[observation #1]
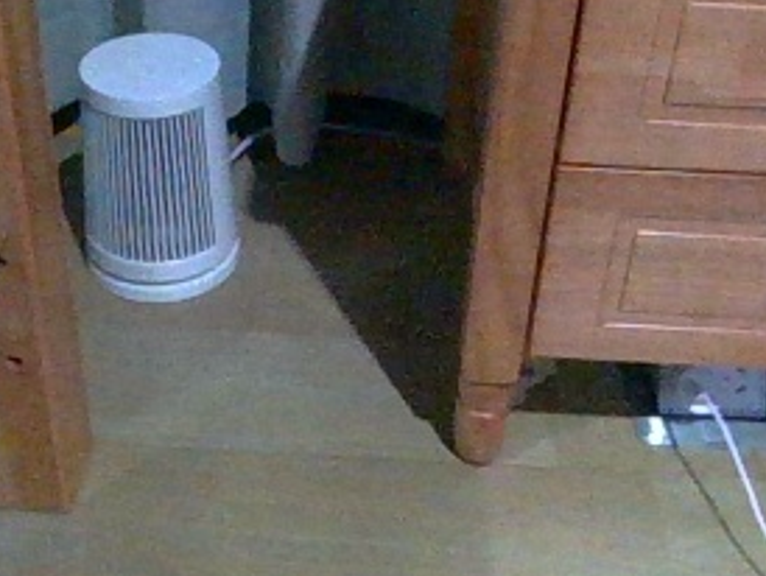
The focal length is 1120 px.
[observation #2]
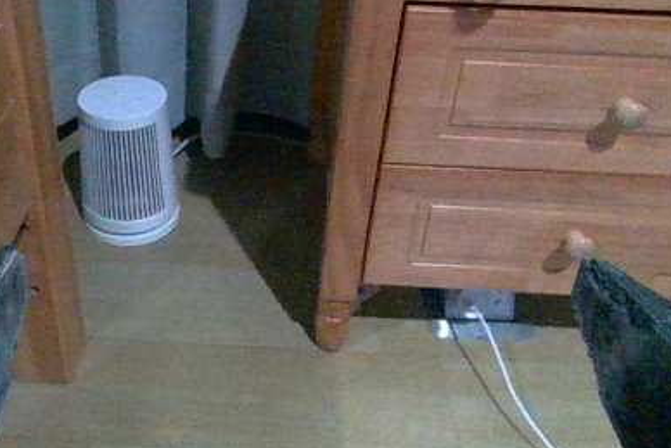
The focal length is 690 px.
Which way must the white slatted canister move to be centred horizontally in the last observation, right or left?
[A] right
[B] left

A

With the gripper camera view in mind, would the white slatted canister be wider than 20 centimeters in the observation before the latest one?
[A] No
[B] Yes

A

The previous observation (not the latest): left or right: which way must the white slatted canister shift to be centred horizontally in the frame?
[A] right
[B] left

A

